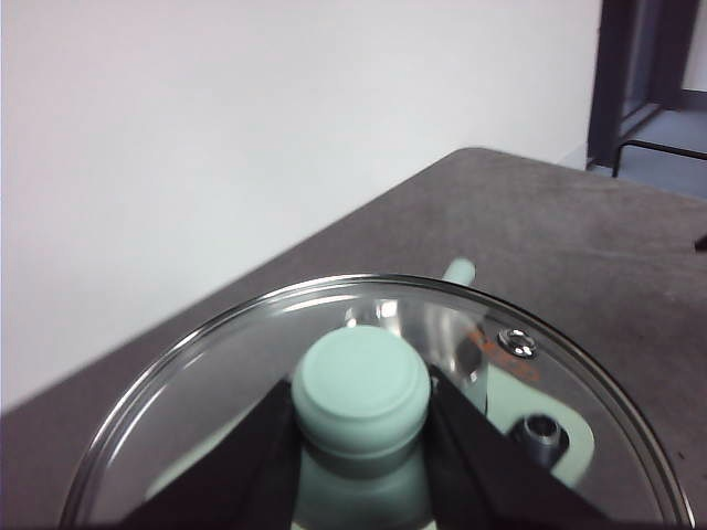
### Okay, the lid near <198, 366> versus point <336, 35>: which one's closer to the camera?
The lid near <198, 366>

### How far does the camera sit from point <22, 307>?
Roughly 0.613 meters

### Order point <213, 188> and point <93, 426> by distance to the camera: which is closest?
Point <93, 426>

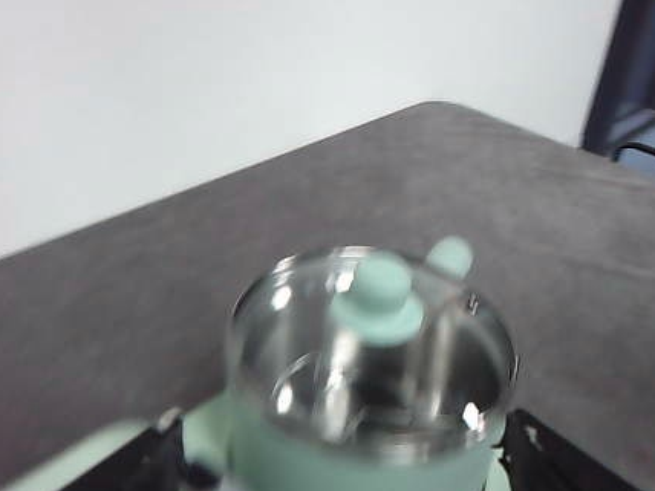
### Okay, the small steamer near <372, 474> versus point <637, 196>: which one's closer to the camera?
The small steamer near <372, 474>

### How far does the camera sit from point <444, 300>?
Roughly 0.417 meters

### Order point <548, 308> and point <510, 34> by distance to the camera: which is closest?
Point <548, 308>

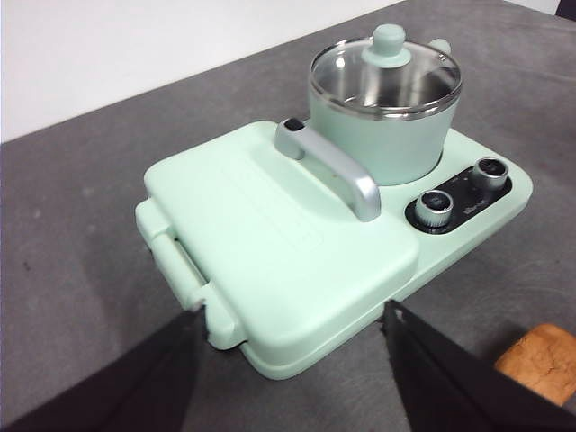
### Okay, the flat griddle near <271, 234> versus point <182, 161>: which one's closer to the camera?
The flat griddle near <271, 234>

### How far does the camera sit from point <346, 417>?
Roughly 0.331 meters

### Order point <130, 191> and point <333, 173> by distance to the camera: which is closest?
Point <333, 173>

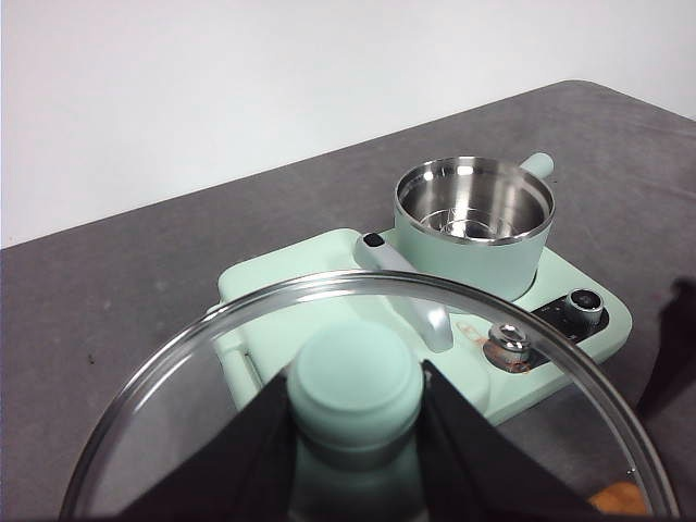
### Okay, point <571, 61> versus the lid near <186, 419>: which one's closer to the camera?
The lid near <186, 419>

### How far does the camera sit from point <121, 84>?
Roughly 0.652 meters

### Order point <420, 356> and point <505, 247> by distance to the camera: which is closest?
Point <420, 356>

